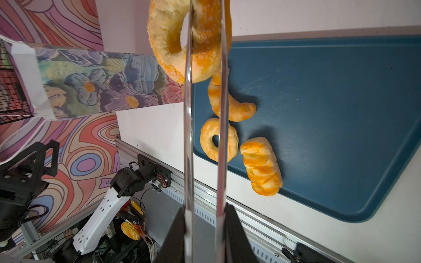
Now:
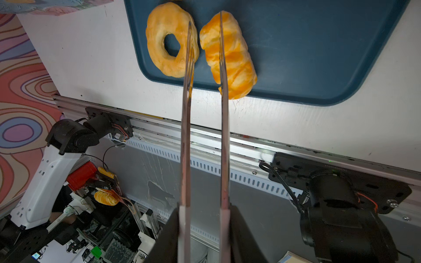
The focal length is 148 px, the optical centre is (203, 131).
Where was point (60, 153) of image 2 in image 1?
[117, 196]
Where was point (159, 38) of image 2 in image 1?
[209, 136]
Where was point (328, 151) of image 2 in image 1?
[350, 259]
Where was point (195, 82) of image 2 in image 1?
[232, 167]
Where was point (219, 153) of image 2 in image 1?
[243, 225]
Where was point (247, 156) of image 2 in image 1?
[271, 237]
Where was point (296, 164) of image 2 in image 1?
[318, 261]
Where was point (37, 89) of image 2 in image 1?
[107, 132]
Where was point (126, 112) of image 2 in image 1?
[169, 167]
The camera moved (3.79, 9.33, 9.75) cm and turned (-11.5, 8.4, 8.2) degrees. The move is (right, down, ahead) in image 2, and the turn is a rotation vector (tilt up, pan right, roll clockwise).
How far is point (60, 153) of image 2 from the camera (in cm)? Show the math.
In image 1: (117, 196)
Lens distortion: small, but non-square pixels can throw off triangulation
Depth by eye ≈ 36.9 cm
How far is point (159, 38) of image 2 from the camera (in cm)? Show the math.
In image 1: (209, 136)
Lens distortion: small, but non-square pixels can throw off triangulation
Depth by eye ≈ 25.9 cm
